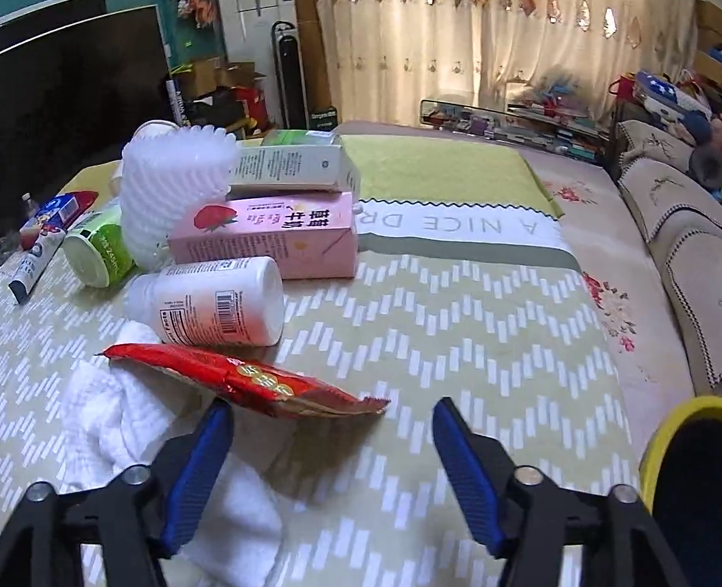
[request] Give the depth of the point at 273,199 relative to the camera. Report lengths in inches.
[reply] about 9.6 inches
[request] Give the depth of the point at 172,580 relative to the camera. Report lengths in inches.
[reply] about 3.9 inches
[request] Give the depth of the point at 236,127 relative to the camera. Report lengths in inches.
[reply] about 75.0 inches
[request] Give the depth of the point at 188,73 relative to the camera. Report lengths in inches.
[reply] about 62.6 inches
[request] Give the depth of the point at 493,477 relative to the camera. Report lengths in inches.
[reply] about 2.9 inches
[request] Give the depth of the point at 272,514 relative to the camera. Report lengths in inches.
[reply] about 4.4 inches
